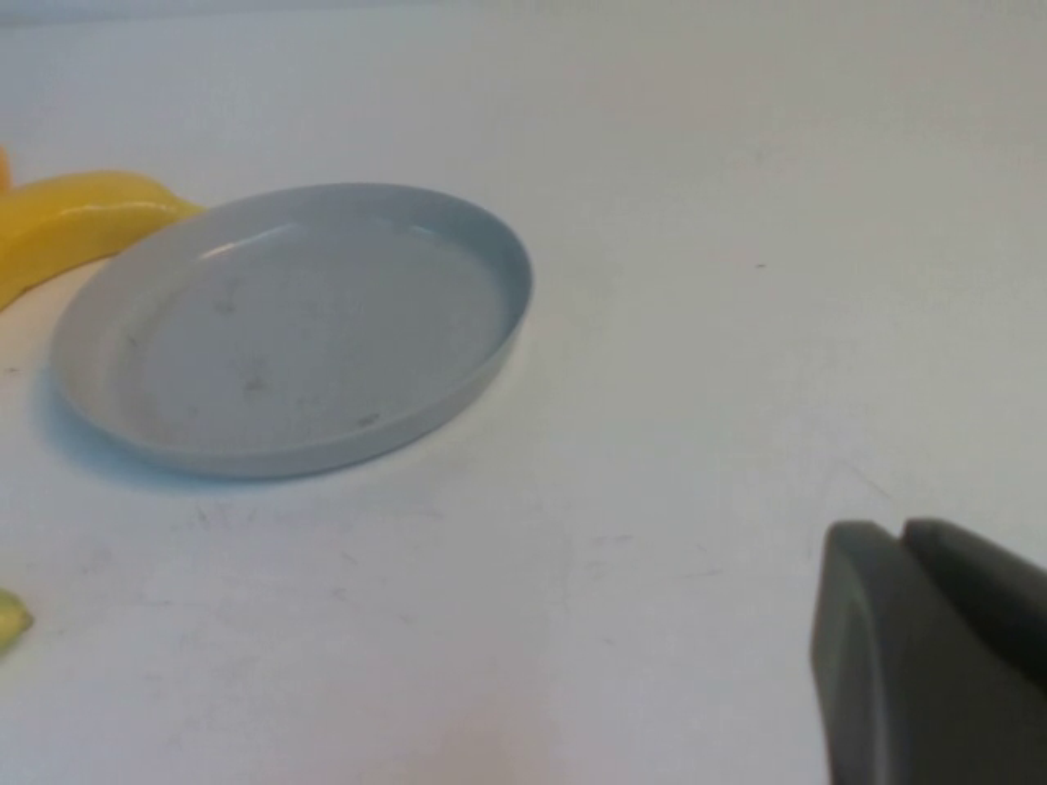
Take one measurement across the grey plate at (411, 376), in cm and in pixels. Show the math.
Actual size ≈ 19.2 cm
Edge pixels: (49, 382), (532, 285)
Apparent size = √((532 − 49)² + (382 − 285)²) = 493 px
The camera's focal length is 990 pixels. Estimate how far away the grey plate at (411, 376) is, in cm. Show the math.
Distance from the camera = focal length × actual size ÷ apparent size = 990 × 19.2 ÷ 493 = 38.6 cm
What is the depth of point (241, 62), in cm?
69.1
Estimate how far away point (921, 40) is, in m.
0.651
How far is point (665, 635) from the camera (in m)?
0.290
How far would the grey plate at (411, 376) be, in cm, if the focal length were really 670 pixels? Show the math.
Distance from the camera = focal length × actual size ÷ apparent size = 670 × 19.2 ÷ 493 = 26.1 cm
